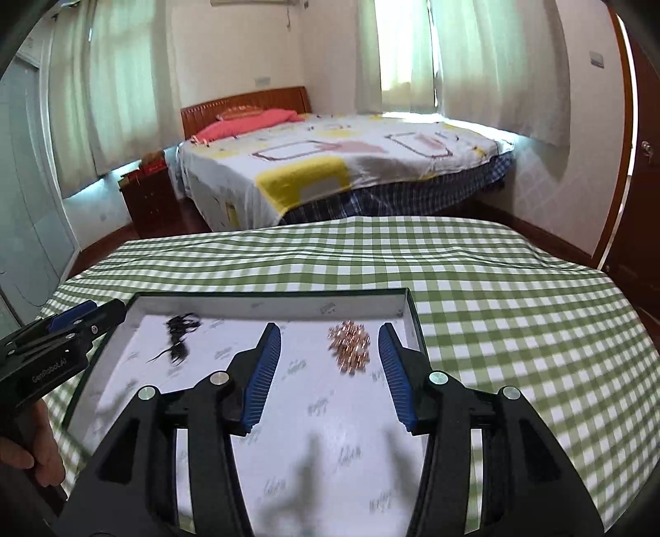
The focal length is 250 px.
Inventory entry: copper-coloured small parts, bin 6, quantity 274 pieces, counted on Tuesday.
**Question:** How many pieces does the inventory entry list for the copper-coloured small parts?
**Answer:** 274 pieces

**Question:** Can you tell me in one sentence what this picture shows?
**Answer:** A black gripper with blue finger pads reaches over a shallow white tray holding two small piles of items, on a table with a checked cloth in a bedroom.

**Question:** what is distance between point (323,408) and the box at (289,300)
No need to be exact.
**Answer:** 11 cm.

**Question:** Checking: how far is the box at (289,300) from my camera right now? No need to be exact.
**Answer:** 24 cm.

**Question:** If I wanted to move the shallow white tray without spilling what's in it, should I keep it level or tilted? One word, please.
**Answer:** Level

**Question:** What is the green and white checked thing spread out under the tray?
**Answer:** It is a tablecloth.

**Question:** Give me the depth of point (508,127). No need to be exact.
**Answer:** 99 cm.

